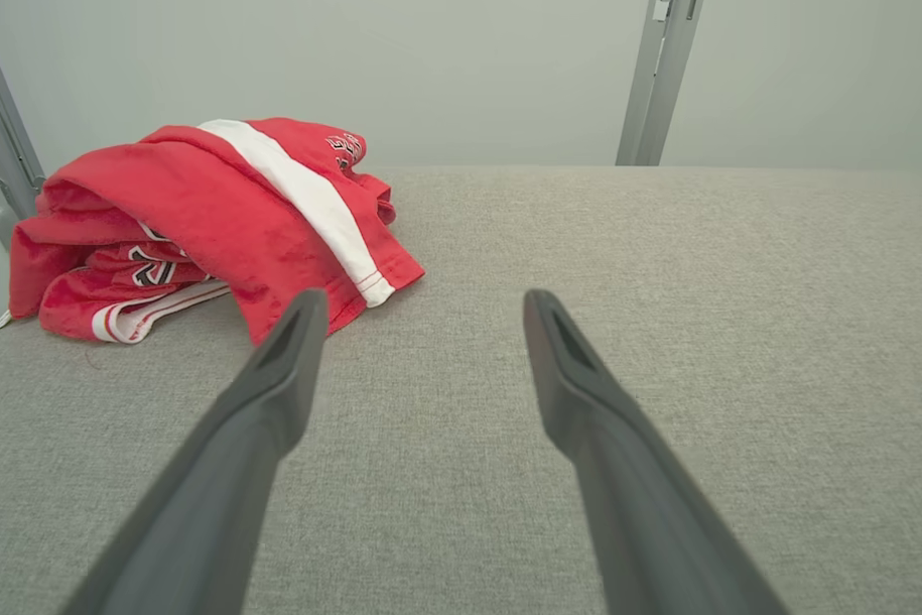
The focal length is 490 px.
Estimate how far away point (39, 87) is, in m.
0.756
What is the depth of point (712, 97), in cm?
74.5
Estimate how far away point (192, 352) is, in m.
0.275
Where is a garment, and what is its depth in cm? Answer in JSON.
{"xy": [211, 211], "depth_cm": 25.9}
